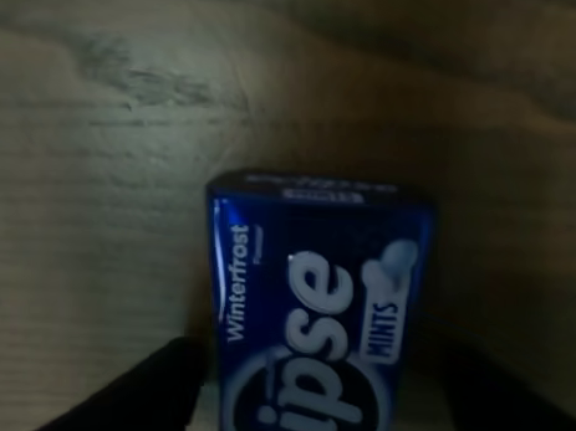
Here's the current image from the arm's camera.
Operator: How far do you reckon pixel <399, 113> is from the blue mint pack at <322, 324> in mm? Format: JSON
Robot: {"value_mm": 45}
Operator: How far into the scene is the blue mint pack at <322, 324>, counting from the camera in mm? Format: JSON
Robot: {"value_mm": 68}
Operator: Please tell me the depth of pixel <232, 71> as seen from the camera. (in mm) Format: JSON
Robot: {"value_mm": 82}
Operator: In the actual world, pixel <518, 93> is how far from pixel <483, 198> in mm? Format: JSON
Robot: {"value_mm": 22}
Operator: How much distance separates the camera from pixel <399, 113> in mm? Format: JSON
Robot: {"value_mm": 81}
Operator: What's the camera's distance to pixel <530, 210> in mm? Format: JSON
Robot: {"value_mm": 84}
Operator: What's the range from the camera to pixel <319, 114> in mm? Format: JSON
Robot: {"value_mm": 83}
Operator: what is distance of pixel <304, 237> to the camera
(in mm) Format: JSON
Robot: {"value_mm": 65}
